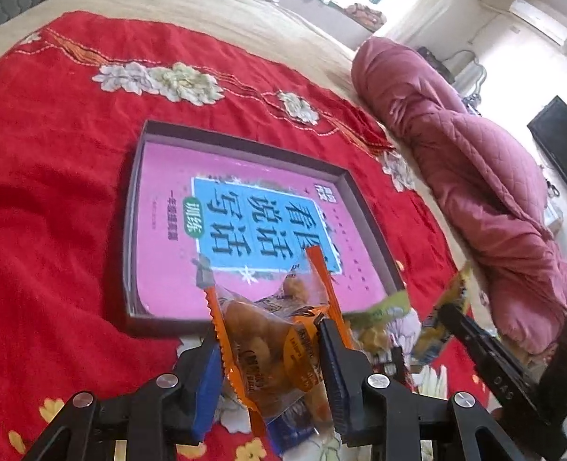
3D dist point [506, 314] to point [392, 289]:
0.45 metres
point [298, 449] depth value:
0.18 metres
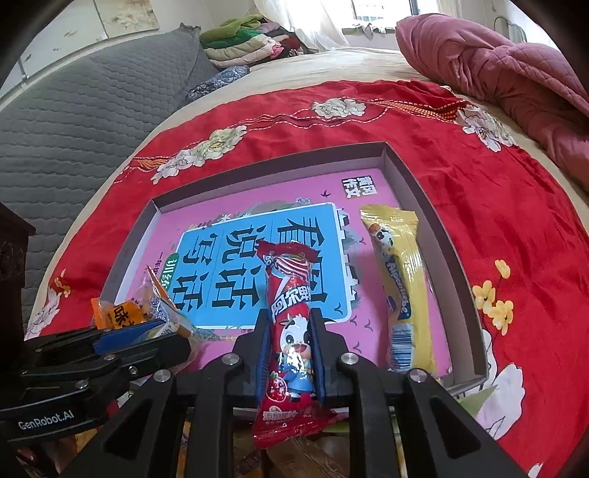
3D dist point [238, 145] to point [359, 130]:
0.19 metres
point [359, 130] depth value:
0.27 metres
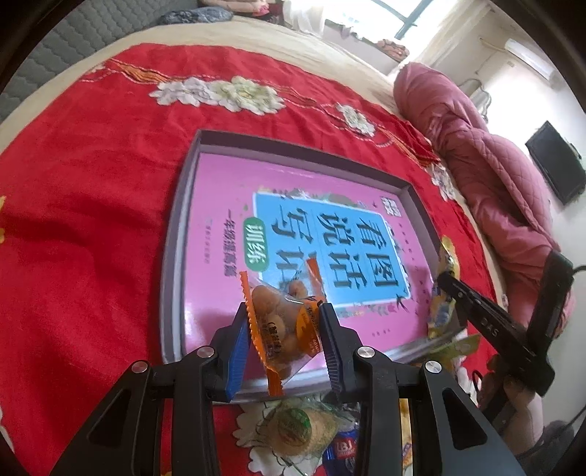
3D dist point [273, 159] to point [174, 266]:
0.16 metres
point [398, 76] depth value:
0.55 metres
